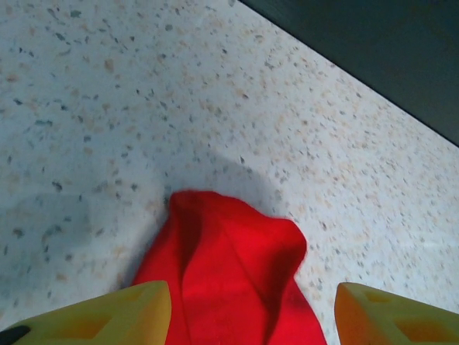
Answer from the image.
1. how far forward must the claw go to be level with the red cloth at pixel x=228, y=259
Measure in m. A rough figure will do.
0.04 m.
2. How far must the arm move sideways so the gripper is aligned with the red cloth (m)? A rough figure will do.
Left by 0.01 m.
